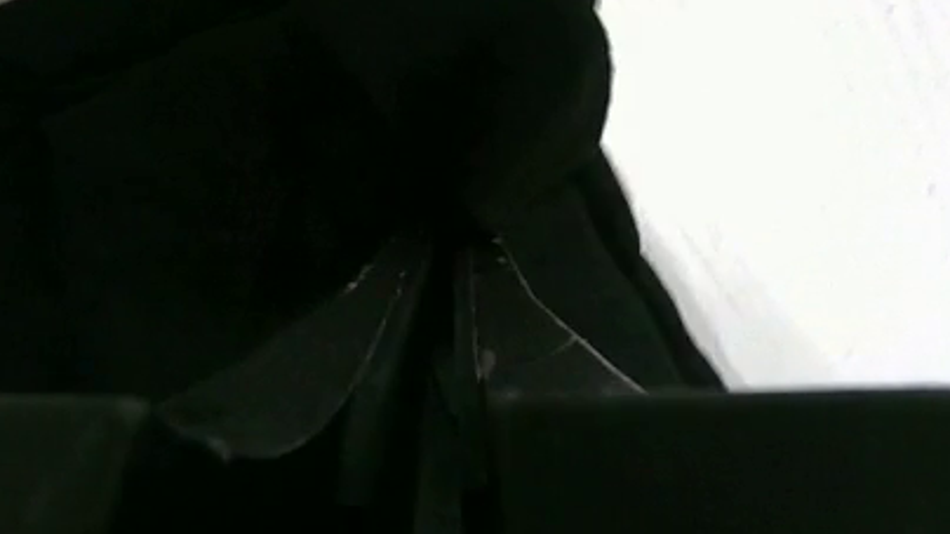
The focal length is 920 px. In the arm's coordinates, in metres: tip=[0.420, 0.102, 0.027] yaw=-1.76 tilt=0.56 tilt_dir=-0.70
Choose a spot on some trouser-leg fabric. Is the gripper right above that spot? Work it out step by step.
Trouser-leg fabric: pixel (513, 71)
Spot straight below the gripper: (435, 200)
Error right in the picture ≈ 0.011 m
Error up in the picture ≈ 0.027 m
Picture right, in the arm's axes = (cos(yaw), sin(yaw)) = (cos(-1.76), sin(-1.76)) = (-0.188, -0.982)
Picture up, in the arm's axes = (-sin(yaw), cos(yaw)) = (0.982, -0.188)
Move = error right × picture right + error up × picture up = 0.011 × (-0.188, -0.982) + 0.027 × (0.982, -0.188) = (0.024, -0.016) m
Target = tip + move = (0.420, 0.102) + (0.024, -0.016) = (0.444, 0.086) m
Distance to move = √(0.024² + (-0.016)²) = 0.029 m
Lined up (within 0.02 m)? 0.029 ≥ 0.02, so no
